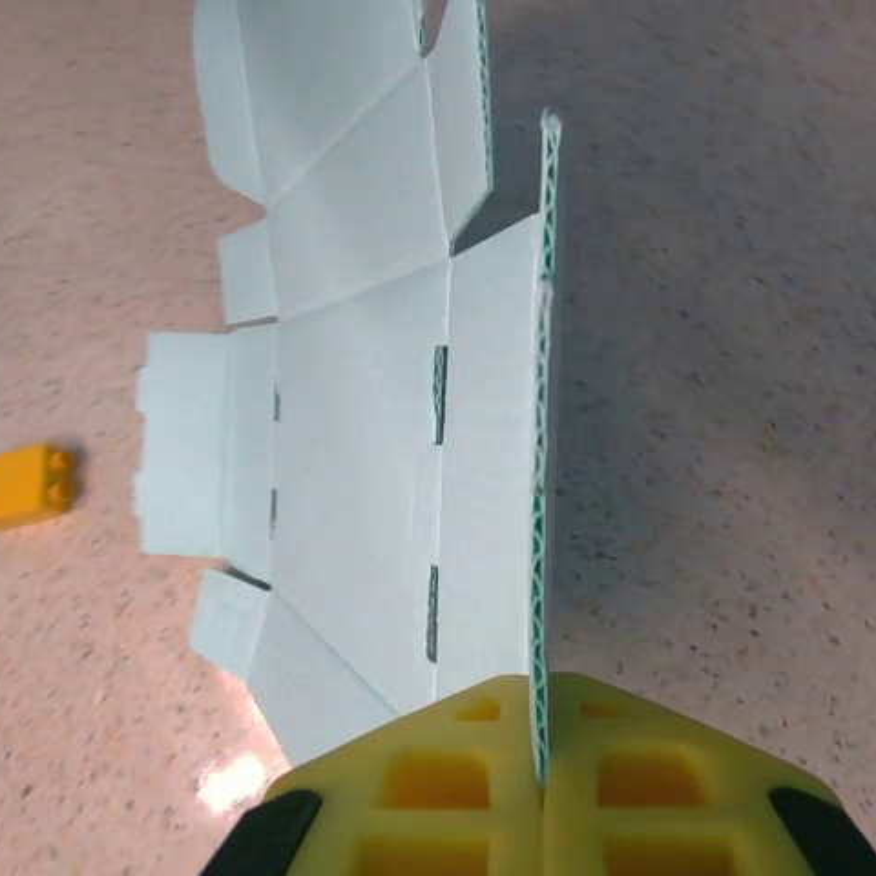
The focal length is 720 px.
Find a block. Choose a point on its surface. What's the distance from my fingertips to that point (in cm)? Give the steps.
Where the fingertips would meet: pixel (542, 710), depth ≈ 9.3 cm
Block: pixel (24, 484), depth ≈ 31.9 cm
Ahead = object depth - fingertip depth = 31.9 - 9.3 = 22.6 cm
Right of the fingertips ≈ -23.0 cm
Down from the fingertips ≈ -1.7 cm
Total distance = sqrt(ahead^2 + right^2 + down^2) = sqrt(22.6^2 + (-23.0)^2 + (-1.7)^2) = 32.3 cm
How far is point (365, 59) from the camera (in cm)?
16.5
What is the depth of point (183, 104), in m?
0.400
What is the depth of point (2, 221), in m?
0.400
